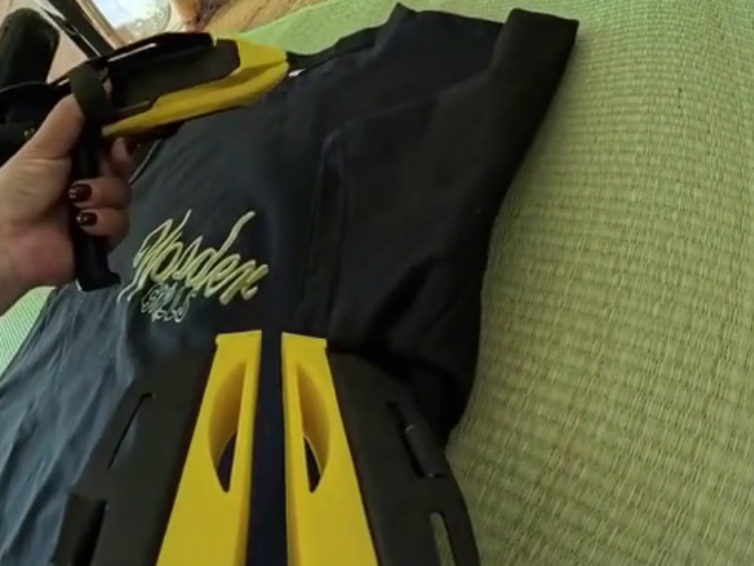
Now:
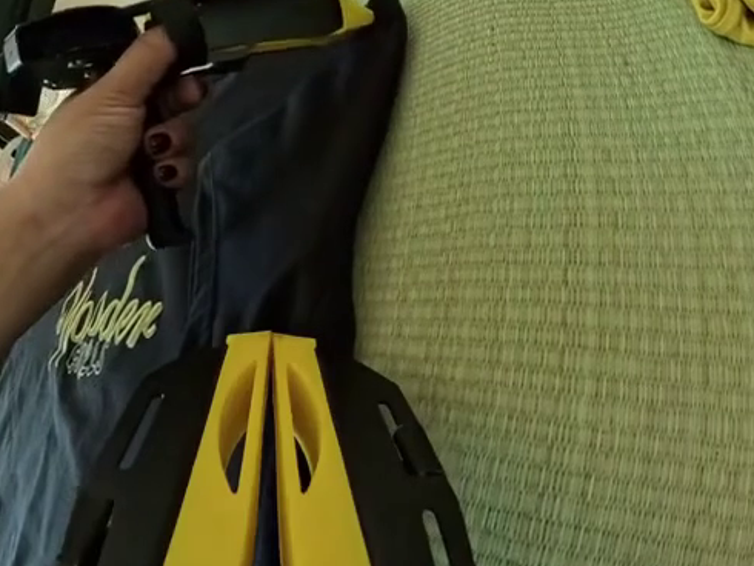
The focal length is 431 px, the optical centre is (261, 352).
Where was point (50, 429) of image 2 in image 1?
[109, 364]
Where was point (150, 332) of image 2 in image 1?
[249, 294]
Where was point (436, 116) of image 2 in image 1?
[614, 160]
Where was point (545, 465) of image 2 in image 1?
[656, 544]
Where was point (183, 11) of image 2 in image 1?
moved
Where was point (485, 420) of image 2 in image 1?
[615, 485]
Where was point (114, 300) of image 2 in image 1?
[210, 249]
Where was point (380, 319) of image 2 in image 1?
[527, 353]
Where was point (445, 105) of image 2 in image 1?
[624, 152]
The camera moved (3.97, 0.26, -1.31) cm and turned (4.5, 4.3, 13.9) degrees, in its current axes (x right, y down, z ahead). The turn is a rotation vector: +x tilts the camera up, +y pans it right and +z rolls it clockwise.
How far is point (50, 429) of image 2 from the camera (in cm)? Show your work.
Match in image 1: (109, 364)
Lens distortion: too large to triangulate
Depth by eye ≈ 33.2 cm
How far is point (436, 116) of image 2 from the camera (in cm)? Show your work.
Match in image 1: (614, 160)
Lens distortion: too large to triangulate
Depth by eye ≈ 16.9 cm
